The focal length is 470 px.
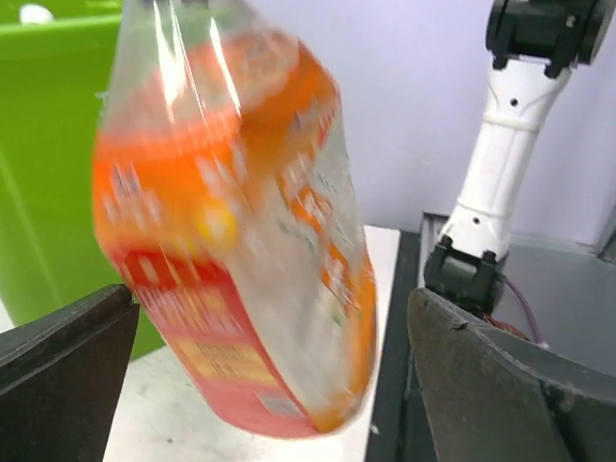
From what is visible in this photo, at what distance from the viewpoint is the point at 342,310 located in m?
0.174

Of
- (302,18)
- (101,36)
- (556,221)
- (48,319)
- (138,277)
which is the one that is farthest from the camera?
(556,221)

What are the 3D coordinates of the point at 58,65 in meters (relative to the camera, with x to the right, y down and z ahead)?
(-0.191, -0.126, 0.346)

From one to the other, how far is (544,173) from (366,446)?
21.48 inches

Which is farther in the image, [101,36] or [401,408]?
[401,408]

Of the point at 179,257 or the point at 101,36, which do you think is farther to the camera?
the point at 101,36

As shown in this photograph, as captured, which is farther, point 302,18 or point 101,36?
point 302,18

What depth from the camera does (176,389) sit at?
51.3 cm

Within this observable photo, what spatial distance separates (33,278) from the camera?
1.370 ft

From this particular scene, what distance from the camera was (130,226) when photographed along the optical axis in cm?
11.9

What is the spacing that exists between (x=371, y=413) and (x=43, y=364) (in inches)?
18.30

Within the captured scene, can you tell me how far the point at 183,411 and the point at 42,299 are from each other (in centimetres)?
18.7

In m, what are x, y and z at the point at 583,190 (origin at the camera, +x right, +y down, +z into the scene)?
(0.447, -0.066, 0.774)

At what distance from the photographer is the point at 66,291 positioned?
444 mm

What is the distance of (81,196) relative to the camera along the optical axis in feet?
1.344

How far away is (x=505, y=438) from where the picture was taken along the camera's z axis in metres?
0.082

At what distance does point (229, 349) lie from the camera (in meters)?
0.140

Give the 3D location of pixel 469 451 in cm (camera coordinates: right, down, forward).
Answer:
(3.4, 4.6, 9.8)

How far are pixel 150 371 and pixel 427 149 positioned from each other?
559 mm

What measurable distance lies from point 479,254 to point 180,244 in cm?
43.1

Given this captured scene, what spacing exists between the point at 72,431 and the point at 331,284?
94 millimetres

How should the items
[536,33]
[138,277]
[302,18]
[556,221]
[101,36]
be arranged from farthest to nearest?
[556,221], [302,18], [536,33], [101,36], [138,277]

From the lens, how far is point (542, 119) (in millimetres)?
444
